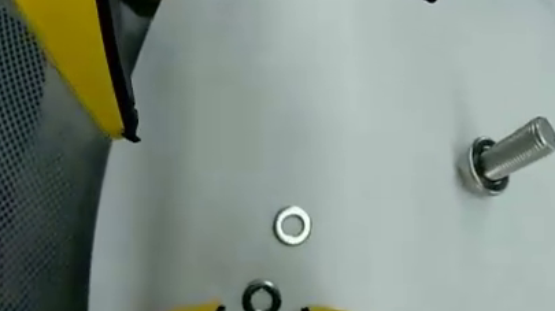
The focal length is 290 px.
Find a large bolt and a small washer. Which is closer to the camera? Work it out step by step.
Large bolt: at (491, 160), depth ≈ 11.7 cm
Small washer: at (292, 213), depth ≈ 14.3 cm
Compare the depths: 11.7 < 14.3
Closer to the camera: large bolt
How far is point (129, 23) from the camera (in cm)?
17.8
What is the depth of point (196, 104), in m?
0.163
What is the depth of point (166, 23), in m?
0.184
